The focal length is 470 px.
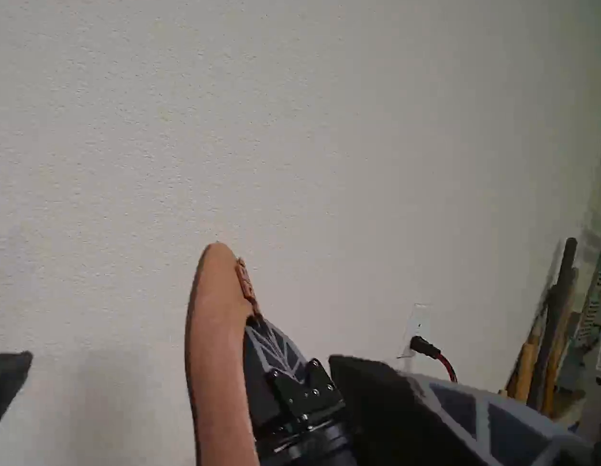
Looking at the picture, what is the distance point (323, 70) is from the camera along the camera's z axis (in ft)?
1.990

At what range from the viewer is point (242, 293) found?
30.0 centimetres

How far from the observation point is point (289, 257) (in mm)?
646

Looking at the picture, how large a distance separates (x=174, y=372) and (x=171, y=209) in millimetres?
208

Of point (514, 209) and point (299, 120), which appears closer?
point (299, 120)

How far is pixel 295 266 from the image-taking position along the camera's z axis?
66.0 centimetres

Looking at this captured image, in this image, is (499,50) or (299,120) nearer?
(299,120)

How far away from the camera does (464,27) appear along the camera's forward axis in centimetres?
83.6

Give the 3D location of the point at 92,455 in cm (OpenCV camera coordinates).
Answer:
(-22.9, 26.0, 48.6)

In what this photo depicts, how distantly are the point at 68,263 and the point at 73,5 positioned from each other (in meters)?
0.237

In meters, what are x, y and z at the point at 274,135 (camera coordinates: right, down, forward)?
(-0.025, -0.118, 0.572)

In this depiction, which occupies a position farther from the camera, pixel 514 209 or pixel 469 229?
pixel 514 209

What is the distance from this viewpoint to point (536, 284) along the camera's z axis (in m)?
1.522

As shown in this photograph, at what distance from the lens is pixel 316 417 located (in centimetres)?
27.6

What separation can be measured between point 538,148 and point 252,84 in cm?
95.6

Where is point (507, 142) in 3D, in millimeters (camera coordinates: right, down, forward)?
(456, -196, 1080)

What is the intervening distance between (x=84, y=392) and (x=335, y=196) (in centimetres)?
42.4

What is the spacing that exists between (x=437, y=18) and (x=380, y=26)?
15.9cm

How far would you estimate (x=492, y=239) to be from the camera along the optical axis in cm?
114.5

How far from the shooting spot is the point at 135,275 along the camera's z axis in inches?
18.60

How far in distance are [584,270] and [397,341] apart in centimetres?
140.4

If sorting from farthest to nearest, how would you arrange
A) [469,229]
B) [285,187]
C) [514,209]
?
[514,209]
[469,229]
[285,187]

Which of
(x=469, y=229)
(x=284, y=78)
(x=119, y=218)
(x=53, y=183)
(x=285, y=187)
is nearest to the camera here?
(x=53, y=183)
